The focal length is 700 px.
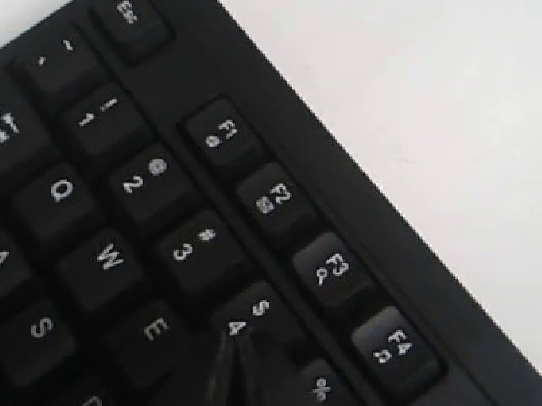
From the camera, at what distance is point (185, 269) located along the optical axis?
14.4 centimetres

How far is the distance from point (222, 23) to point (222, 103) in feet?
0.07

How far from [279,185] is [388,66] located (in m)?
0.05

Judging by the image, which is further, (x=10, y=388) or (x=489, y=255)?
(x=489, y=255)

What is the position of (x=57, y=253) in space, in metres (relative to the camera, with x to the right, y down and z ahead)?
(-0.045, 0.011, 0.146)

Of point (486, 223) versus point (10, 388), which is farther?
point (486, 223)

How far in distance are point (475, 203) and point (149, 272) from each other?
78 mm

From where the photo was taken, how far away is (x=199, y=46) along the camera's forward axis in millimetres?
164

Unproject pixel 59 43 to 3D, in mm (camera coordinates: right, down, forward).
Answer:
(-49, -37, 163)

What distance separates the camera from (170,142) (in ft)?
0.51

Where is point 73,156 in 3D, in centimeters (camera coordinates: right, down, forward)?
(-4.4, -1.0, 15.4)

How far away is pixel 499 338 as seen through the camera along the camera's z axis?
141 mm

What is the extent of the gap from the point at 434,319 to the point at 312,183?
3.7cm

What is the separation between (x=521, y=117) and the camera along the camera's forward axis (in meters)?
0.18

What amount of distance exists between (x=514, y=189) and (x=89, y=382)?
0.11 meters

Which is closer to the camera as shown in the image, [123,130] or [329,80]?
[123,130]

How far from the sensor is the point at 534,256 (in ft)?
0.54

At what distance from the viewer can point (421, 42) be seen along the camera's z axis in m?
0.18

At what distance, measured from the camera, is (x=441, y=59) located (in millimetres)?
182

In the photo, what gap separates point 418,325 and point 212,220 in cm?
4.6

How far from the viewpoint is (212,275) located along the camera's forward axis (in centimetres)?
14.3
